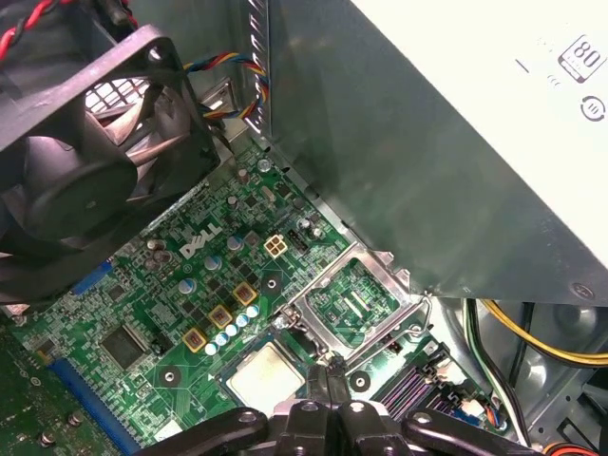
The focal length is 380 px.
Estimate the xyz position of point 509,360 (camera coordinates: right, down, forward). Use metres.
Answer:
(0.128, 0.079, 0.231)

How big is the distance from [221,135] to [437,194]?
0.122m

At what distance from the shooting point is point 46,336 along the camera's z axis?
202 millimetres

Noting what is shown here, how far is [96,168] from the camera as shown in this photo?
4.32 inches

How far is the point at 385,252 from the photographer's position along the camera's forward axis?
0.198 m

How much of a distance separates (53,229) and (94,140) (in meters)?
0.031

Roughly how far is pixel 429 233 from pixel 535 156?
0.063 metres

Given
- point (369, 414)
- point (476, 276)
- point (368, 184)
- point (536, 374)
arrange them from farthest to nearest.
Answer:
point (536, 374) > point (368, 184) > point (476, 276) > point (369, 414)

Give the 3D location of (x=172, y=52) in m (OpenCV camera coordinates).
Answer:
(-0.031, -0.043, 0.089)

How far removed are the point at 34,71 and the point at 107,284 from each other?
0.154m

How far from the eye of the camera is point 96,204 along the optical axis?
0.405 feet

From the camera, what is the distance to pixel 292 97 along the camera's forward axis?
0.524 ft

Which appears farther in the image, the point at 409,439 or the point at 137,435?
the point at 137,435

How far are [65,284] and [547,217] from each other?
0.169 meters

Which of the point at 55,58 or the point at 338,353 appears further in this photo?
the point at 338,353

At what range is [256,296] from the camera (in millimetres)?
215

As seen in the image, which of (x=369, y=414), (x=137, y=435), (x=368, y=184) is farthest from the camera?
(x=137, y=435)

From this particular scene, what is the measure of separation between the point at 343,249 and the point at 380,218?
0.165 ft

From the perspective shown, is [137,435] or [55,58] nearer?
[55,58]

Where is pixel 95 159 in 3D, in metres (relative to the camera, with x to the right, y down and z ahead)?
(-0.061, -0.022, 0.110)

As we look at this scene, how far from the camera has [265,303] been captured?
0.706ft

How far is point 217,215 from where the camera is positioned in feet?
0.723

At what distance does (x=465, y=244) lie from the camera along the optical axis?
0.131 meters
